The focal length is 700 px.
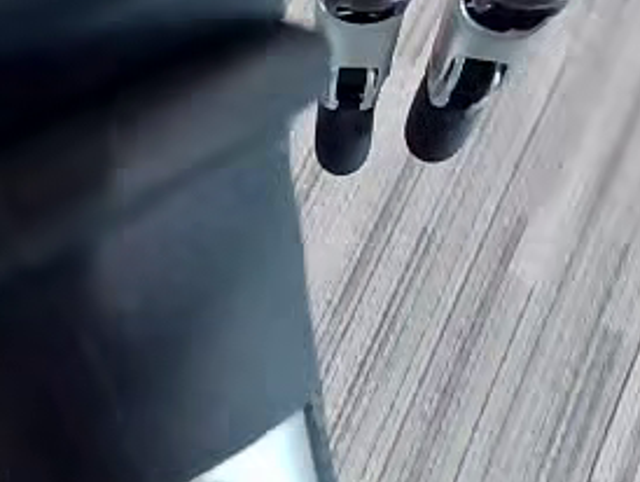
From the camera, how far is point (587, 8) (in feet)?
2.612

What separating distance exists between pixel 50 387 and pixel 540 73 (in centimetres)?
75.9

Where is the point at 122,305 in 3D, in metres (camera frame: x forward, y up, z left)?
(0.058, -0.005, 0.017)

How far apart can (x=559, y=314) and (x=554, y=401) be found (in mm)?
82

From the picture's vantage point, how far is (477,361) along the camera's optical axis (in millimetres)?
653

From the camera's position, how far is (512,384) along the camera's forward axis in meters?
0.658

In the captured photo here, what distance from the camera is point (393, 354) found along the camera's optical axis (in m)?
0.630

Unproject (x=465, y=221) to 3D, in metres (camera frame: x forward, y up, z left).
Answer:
(0.687, 0.017, -0.135)

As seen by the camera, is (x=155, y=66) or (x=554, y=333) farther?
(x=554, y=333)

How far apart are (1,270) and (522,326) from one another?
0.663 metres

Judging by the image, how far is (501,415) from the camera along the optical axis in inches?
25.43

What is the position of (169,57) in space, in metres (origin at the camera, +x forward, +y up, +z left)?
(0.041, 0.010, 0.009)

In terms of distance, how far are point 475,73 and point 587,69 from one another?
2.273 ft

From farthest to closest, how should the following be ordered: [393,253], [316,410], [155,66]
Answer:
[393,253]
[316,410]
[155,66]

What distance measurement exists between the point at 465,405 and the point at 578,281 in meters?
0.172

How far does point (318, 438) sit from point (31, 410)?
0.107 feet

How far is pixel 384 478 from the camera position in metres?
0.598

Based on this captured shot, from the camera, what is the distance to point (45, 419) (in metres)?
0.062

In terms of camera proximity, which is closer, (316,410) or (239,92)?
(239,92)

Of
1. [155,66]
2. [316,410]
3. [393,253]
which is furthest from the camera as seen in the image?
[393,253]

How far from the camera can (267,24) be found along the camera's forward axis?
4.5cm

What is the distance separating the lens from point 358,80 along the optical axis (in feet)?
0.457
